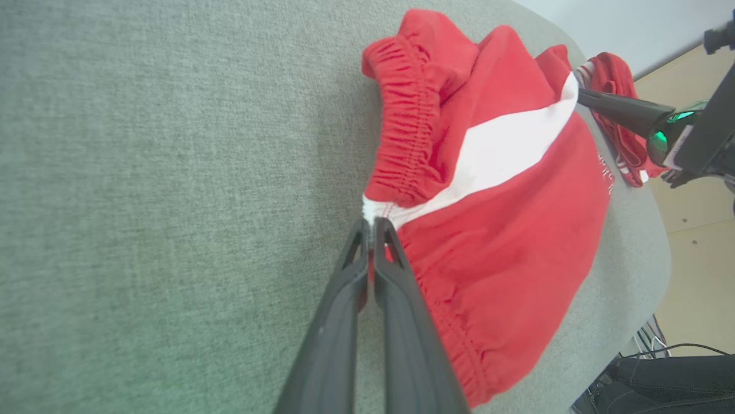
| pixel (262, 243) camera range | 11.4 centimetres |
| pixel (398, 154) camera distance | 10.9 centimetres |
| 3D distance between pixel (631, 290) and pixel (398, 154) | 38.1 centimetres |
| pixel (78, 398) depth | 7.6 centimetres |
